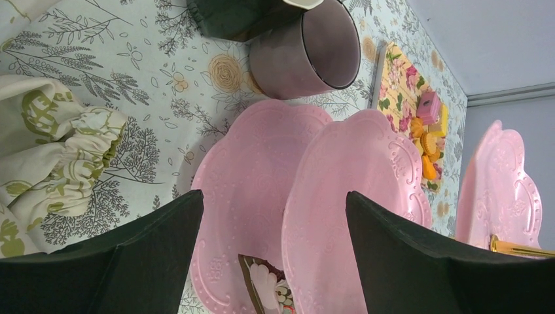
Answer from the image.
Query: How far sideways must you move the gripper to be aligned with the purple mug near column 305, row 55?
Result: Approximately 0.025 m to the right.
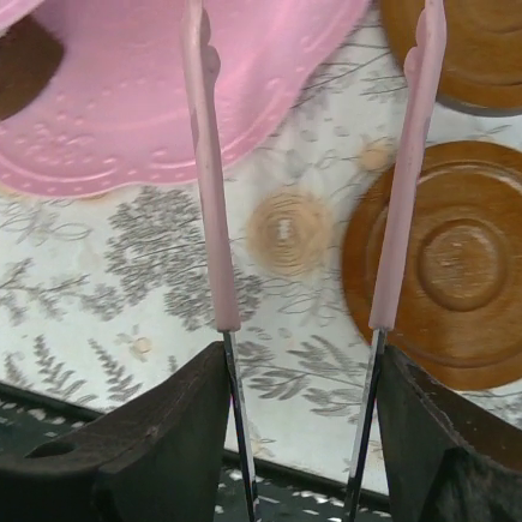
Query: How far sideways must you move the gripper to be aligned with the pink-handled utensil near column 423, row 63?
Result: Approximately 0.034 m to the right.
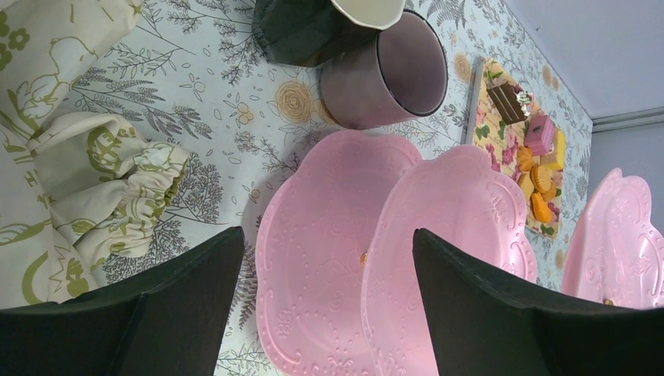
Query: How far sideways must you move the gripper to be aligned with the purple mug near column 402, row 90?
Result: Approximately 0.070 m to the right.
